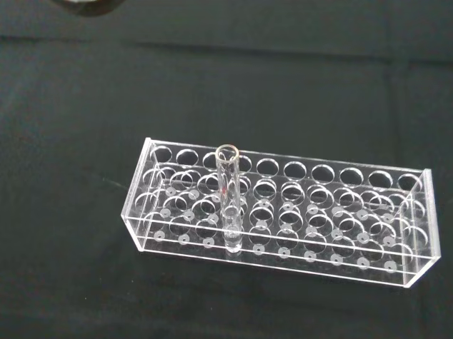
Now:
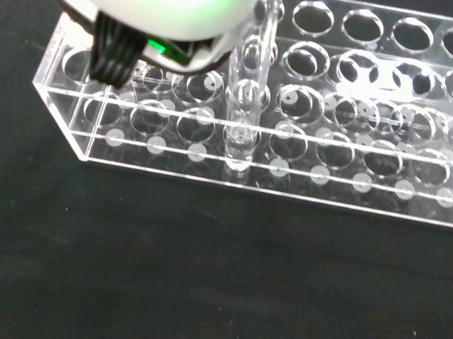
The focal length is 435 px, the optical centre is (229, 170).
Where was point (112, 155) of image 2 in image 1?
[158, 247]
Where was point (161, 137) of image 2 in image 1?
[186, 234]
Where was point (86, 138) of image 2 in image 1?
[143, 239]
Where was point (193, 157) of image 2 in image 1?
[206, 246]
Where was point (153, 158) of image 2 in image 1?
[182, 248]
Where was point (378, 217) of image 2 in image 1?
[320, 278]
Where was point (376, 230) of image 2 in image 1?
[319, 286]
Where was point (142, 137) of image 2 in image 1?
[175, 237]
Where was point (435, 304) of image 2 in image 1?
[355, 331]
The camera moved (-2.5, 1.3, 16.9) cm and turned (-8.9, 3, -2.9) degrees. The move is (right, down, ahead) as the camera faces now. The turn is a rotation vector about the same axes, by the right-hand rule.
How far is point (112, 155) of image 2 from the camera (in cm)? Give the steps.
In image 1: (158, 247)
Lens distortion: small
Corrected for the turn = (158, 247) rotated by (8.9, -3, 2.9) degrees = (133, 175)
Disparity in x = 133 − 112 = 21 px
Pixels from centre = 133 − 229 = -96 px
Depth = (focal length × move right − pixels from centre × move ahead) ÷ disparity = (435 × (-2.5) − (-96) × 16.9) ÷ 21 = (-1087.5 − (-1622.4)) ÷ 21 = 534.9 ÷ 21 = 25.5 cm
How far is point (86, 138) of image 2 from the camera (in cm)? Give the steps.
In image 1: (143, 239)
Lens distortion: small
Corrected for the turn = (143, 239) rotated by (8.9, -3, 2.9) degrees = (118, 166)
Disparity in x = 118 − 86 = 32 px
Pixels from centre = 118 − 229 = -111 px
Depth = (focal length × move right − pixels from centre × move ahead) ÷ disparity = (435 × (-2.5) − (-111) × 16.9) ÷ 32 = (-1087.5 − (-1875.9)) ÷ 32 = 788.4 ÷ 32 = 24.6 cm
